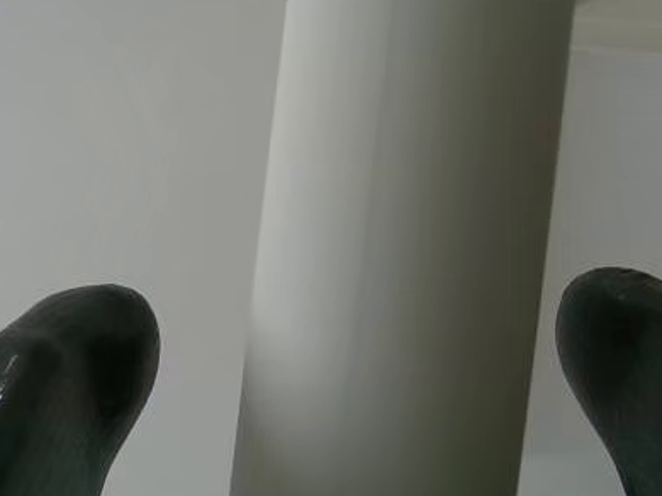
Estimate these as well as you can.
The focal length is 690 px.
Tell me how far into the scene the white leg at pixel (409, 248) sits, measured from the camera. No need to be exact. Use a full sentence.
Measured from the camera, the white leg at pixel (409, 248) is 3 inches away.
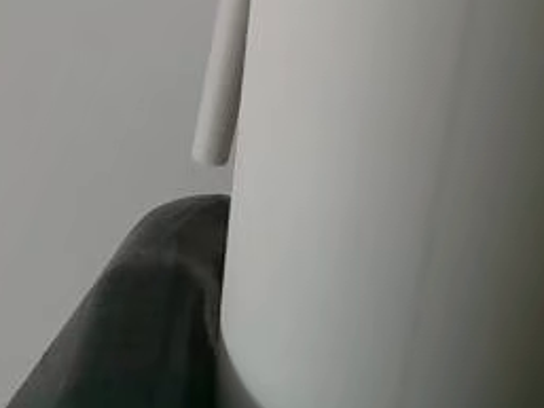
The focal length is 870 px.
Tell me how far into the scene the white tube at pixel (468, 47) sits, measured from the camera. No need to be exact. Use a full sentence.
Measured from the camera, the white tube at pixel (468, 47) is 2 inches away.
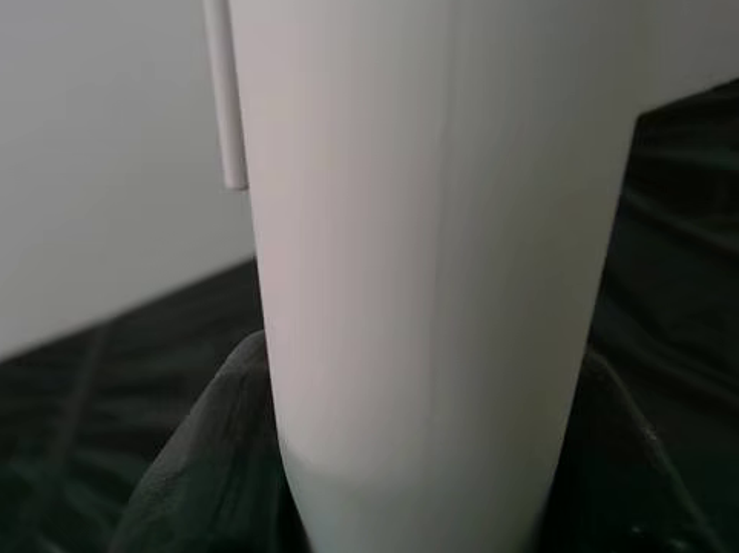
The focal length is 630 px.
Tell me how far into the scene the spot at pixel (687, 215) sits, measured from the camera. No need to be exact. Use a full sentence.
Measured from the camera, the spot at pixel (687, 215) is 18 inches away.
